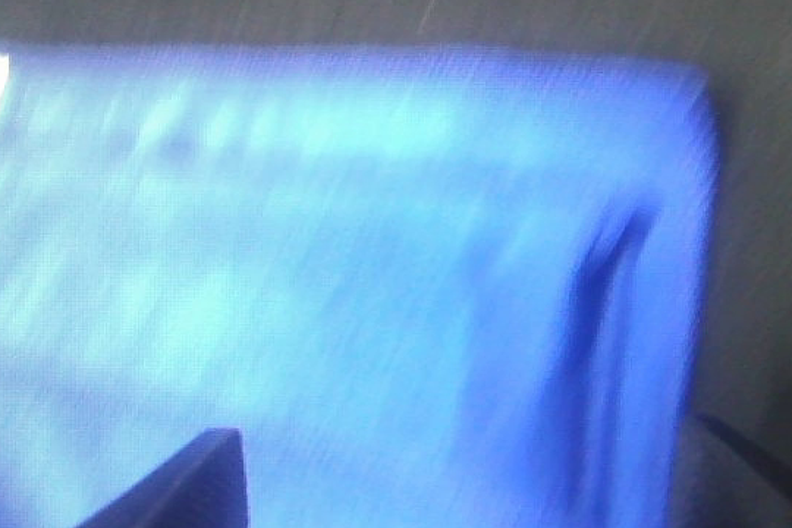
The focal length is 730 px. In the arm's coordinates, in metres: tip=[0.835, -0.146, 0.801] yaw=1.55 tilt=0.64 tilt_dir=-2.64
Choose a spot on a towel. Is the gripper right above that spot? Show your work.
Towel: at (349, 327)
Where the gripper would land: (520, 461)
Offset right in the picture ≈ -0.044 m
Offset up in the picture ≈ 0.031 m
Picture right, in the arm's axes = (cos(yaw), sin(yaw)) = (cos(1.55), sin(1.55)) = (0.021, 1.000)
Picture up, in the arm's axes = (-sin(yaw), cos(yaw)) = (-1.000, 0.021)
Move = offset right × picture right + offset up × picture up = -0.044 × (0.021, 1.000) + 0.031 × (-1.000, 0.021) = (-0.032, -0.043) m
Goal = tip + move = (0.835, -0.146) + (-0.032, -0.043) = (0.803, -0.189) m
Distance to move = √((-0.032)² + (-0.043)²) = 0.054 m
Lined up (within 0.02 m)? 0.054 ≥ 0.02, so no
